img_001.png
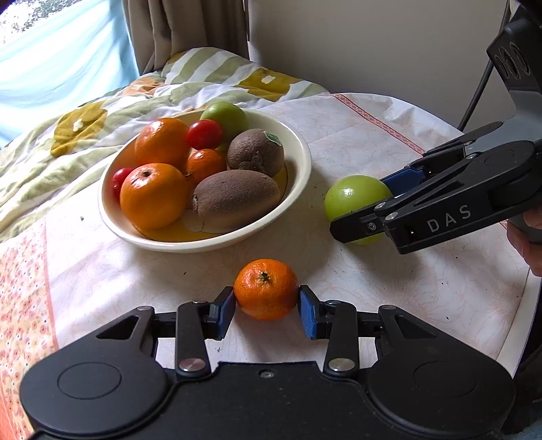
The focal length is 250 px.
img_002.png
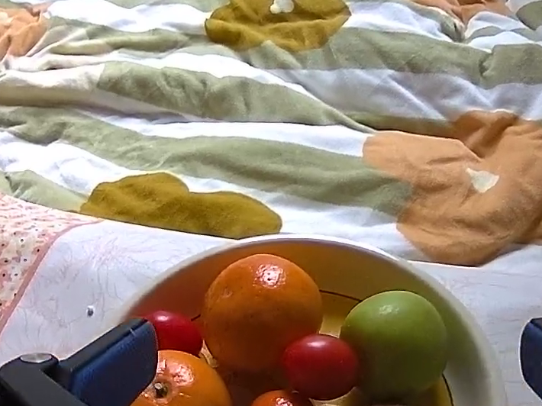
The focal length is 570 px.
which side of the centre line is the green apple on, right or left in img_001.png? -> Right.
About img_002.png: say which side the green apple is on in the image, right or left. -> Right.
